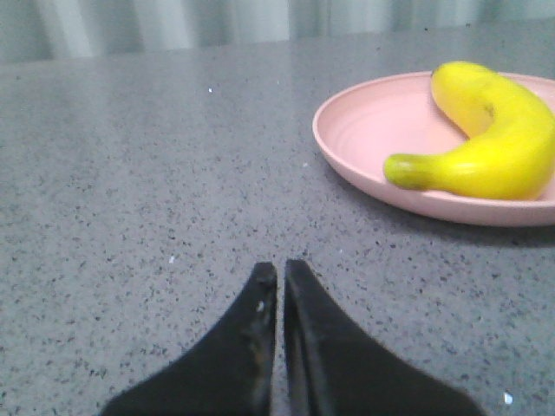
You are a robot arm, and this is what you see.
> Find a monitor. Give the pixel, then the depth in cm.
Not in view.
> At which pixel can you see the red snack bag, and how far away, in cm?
No red snack bag in view.
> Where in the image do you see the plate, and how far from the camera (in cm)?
(364,147), 30 cm
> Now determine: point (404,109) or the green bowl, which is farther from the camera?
Not found.
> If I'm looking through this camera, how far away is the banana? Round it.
About 21 cm.
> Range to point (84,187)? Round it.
About 29 cm.
